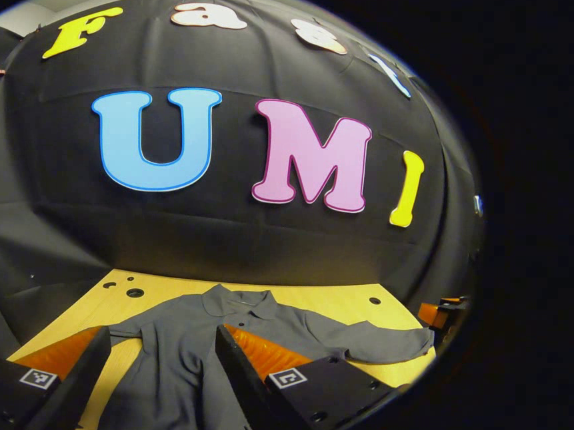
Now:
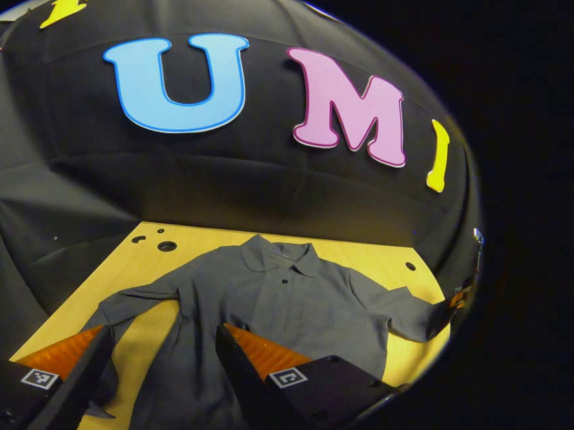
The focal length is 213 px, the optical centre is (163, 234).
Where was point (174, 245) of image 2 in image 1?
[141, 292]
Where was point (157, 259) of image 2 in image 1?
[125, 303]
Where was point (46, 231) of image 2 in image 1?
[24, 269]
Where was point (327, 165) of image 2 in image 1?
[284, 219]
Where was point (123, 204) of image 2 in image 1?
[96, 251]
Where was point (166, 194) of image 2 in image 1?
[136, 244]
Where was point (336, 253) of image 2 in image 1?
[294, 297]
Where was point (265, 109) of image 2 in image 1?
[227, 170]
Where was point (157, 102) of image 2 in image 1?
[132, 160]
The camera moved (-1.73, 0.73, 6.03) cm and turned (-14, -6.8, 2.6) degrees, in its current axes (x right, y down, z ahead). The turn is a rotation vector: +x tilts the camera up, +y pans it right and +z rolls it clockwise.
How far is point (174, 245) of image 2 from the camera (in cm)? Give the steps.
In image 1: (141, 292)
Lens distortion: too large to triangulate
Depth ≈ 57.0 cm
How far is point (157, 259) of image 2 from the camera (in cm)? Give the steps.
In image 1: (125, 303)
Lens distortion: too large to triangulate
Depth ≈ 51.8 cm
